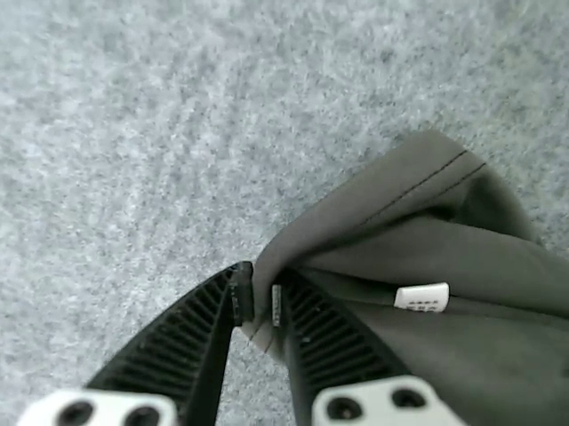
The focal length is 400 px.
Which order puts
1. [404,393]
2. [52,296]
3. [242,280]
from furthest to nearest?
[52,296]
[242,280]
[404,393]

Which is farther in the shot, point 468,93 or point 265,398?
point 265,398

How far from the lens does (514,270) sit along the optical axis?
134 mm

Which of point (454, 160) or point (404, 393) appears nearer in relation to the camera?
point (404, 393)

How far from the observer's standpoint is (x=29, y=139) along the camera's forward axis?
0.14 m

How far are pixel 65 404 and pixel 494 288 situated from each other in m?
0.13

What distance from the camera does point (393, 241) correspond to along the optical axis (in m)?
0.13

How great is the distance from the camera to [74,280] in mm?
153

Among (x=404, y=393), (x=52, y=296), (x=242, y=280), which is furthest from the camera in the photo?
(x=52, y=296)

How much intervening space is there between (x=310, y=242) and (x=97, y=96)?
84mm

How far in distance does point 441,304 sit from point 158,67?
12.4 centimetres

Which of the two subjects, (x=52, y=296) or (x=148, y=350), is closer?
(x=148, y=350)

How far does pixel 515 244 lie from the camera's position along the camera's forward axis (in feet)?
0.44

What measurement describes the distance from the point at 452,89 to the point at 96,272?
0.14 meters

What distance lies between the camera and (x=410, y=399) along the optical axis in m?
0.07

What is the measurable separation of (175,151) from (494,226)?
0.366 feet

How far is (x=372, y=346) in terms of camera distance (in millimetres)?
89

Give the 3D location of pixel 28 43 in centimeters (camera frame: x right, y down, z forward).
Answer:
(-7.8, -5.2, 12.8)

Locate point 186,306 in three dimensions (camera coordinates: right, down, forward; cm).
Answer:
(-2.3, 2.6, 10.5)

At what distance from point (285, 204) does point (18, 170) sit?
0.306 feet

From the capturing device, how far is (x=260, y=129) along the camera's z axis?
13.7 cm

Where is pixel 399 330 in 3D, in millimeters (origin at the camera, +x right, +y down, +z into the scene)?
(43, 42, 140)

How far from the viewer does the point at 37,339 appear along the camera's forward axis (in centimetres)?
16.0
